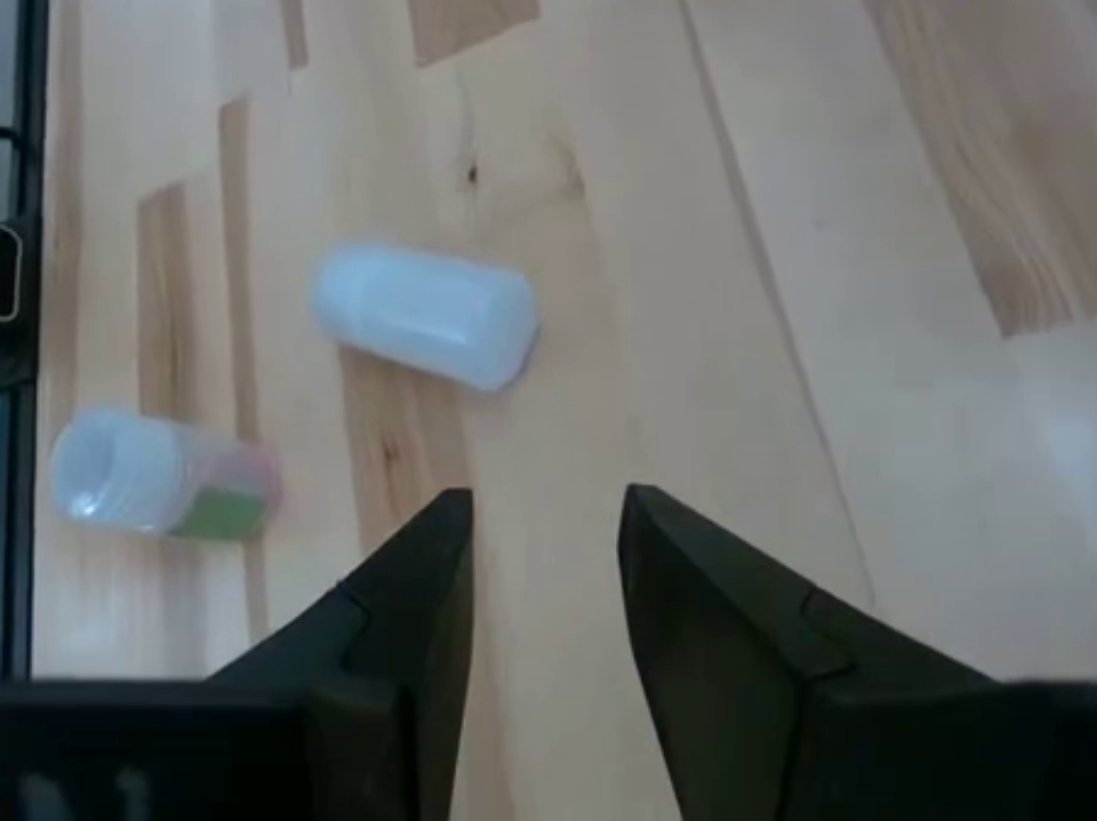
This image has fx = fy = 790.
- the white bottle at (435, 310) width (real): 3 centimeters.
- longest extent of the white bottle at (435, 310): 7 centimeters.
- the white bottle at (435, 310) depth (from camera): 21 centimeters.
